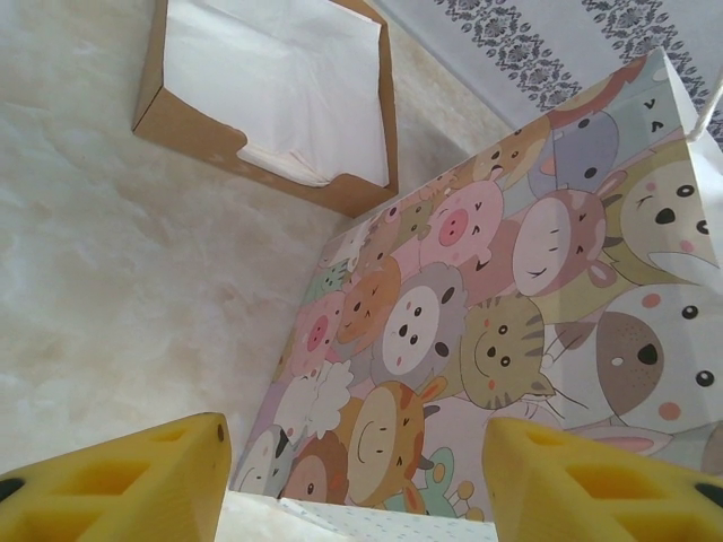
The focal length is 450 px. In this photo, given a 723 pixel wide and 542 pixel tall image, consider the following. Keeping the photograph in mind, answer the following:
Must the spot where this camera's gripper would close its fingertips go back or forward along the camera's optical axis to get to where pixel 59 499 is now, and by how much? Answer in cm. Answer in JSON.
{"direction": "back", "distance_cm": 3.5}

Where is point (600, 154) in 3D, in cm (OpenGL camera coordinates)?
(10.9, 5.3, -19.5)

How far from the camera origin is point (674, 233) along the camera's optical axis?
0.148m

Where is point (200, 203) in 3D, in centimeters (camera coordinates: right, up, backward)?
(-11.3, 5.2, -32.6)

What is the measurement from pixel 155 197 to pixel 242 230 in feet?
0.218

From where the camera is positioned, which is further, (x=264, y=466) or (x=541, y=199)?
(x=264, y=466)

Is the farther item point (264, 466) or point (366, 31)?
point (366, 31)

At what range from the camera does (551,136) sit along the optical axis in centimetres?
22.7

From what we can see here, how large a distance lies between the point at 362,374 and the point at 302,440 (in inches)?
2.10

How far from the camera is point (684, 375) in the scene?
126 millimetres

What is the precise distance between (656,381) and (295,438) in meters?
0.190

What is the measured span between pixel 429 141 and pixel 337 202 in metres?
0.222

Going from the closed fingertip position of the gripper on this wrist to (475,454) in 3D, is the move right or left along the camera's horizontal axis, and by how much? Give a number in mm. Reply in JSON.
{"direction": "right", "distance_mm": 44}

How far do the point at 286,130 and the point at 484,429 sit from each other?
0.855ft

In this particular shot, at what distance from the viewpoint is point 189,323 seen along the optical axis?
11.64 inches

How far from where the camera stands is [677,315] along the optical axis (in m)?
0.135

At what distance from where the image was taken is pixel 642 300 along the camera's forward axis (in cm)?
14.6

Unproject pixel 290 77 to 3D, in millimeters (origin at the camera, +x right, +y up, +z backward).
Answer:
(-51, 159, -357)

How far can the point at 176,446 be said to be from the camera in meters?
0.074

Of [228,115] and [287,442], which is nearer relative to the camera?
[287,442]

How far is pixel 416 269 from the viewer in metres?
0.257

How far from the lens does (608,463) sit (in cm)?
7.0

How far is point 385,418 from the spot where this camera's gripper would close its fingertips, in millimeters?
123

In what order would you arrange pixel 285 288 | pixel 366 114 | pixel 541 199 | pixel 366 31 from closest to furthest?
pixel 541 199
pixel 285 288
pixel 366 114
pixel 366 31

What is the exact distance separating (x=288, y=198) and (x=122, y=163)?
0.432 ft

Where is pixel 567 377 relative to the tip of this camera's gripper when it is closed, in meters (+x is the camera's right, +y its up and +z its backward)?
(0.073, -0.001, -0.059)

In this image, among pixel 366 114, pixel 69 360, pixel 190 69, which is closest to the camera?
pixel 69 360
